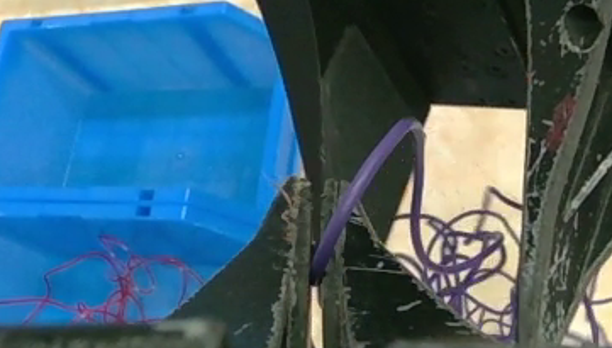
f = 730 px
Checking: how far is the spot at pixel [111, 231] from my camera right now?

It's 0.519 m away.

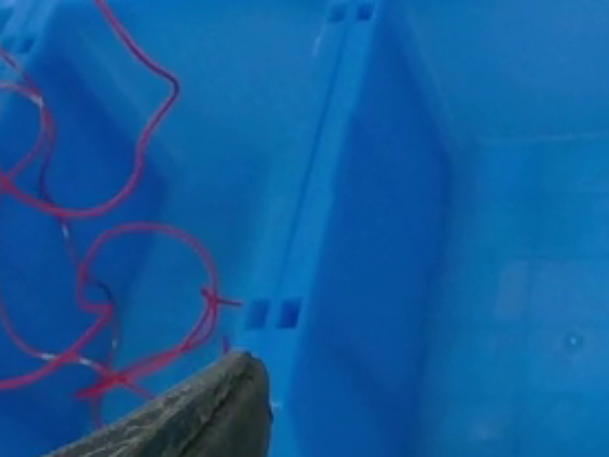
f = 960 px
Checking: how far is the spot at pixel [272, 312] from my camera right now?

It's 0.306 m away.

